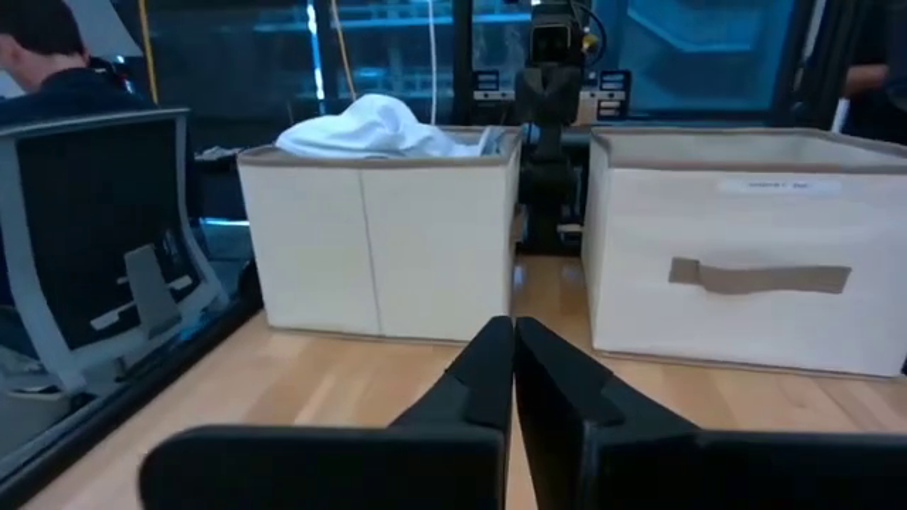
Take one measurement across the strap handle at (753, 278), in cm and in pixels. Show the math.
Physical size ≈ 15.5 cm
Endpoints: (669, 274), (845, 283)
Size in pixels = √((845 − 669)² + (283 − 274)²) = 176 px
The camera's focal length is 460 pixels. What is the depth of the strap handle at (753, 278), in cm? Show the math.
Distance = focal length × physical size ÷ size in pixels = 460 × 15.5 ÷ 176 = 40.5 cm
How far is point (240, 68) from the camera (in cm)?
309.8
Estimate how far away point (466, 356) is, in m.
0.082
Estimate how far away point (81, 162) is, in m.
1.096
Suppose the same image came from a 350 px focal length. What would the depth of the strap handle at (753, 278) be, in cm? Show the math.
Distance = focal length × physical size ÷ size in pixels = 350 × 15.5 ÷ 176 = 30.8 cm
